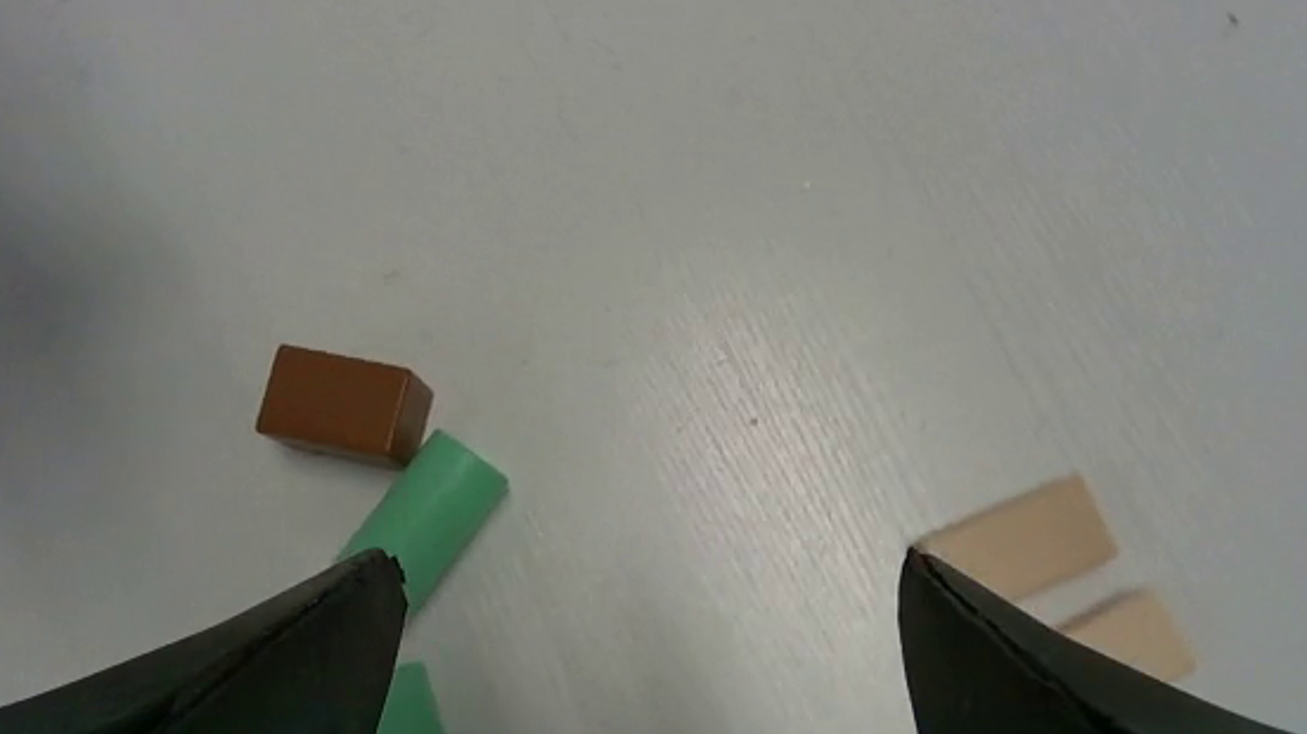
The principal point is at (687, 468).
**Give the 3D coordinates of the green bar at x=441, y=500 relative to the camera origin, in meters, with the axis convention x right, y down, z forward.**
(-0.077, 0.010, 0.290)

